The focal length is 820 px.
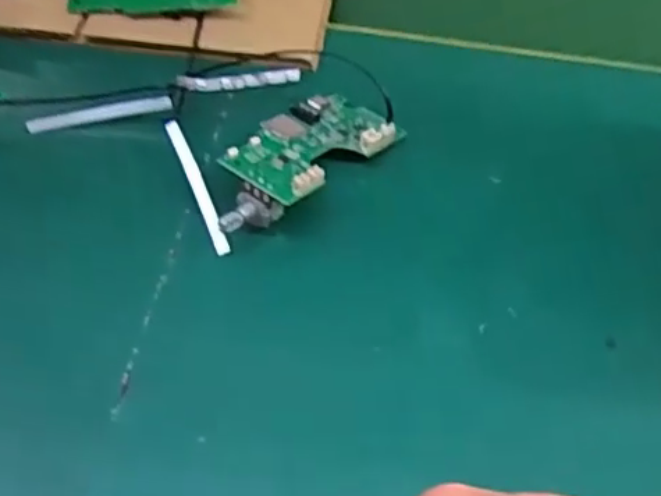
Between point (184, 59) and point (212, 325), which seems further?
point (184, 59)

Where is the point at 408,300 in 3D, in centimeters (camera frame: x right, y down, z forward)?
(3.1, 2.1, 32.3)

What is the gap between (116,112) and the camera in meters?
0.371

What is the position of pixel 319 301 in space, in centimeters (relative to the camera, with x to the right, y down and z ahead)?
(-0.4, 2.1, 32.1)

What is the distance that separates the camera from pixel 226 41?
39.7 cm

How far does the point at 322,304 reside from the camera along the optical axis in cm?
32.0

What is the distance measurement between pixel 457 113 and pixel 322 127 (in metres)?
0.064

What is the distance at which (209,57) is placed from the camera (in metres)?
0.388

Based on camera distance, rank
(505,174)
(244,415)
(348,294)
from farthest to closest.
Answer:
1. (505,174)
2. (348,294)
3. (244,415)

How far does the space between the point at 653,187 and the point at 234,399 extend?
200 millimetres

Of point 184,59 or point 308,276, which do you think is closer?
point 308,276

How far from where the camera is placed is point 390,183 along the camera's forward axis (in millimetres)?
354

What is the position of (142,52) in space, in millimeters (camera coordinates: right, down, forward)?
(-90, -93, 392)

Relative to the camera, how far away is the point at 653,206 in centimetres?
34.5

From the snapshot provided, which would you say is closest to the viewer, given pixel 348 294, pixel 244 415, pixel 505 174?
pixel 244 415

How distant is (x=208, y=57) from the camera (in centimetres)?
38.8

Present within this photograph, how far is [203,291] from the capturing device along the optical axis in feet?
1.040

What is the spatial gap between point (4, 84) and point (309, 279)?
0.176 meters

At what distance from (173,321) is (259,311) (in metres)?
0.033

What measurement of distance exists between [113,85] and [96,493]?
19.7 centimetres

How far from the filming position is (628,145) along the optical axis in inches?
14.21

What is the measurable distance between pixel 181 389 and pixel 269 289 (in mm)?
54

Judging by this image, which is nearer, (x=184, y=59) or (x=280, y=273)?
(x=280, y=273)
